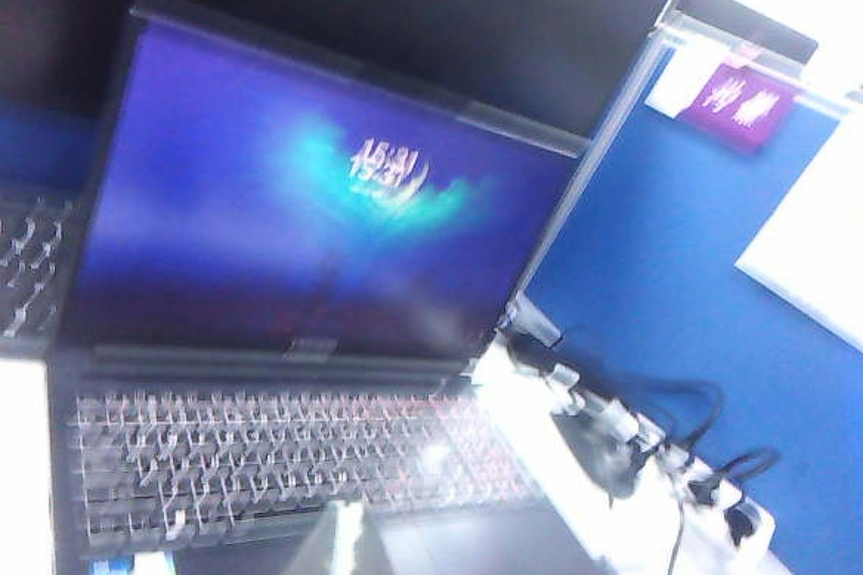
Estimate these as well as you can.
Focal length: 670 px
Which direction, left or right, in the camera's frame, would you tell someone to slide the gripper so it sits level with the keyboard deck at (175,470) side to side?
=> Left
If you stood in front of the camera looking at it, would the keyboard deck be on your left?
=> No
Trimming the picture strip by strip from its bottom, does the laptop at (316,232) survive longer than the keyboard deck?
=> Yes
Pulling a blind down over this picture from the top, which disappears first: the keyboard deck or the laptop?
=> The laptop
